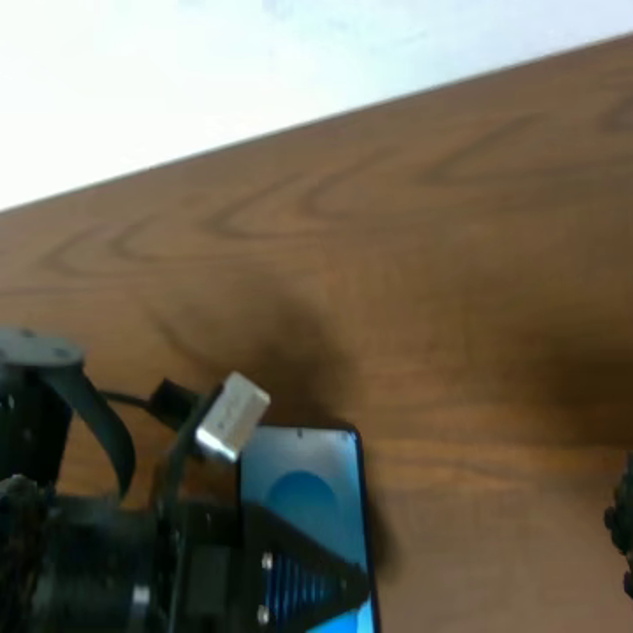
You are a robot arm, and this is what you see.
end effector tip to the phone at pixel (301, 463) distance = 24.9 centimetres
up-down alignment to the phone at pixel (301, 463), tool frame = down: 14.9 centimetres
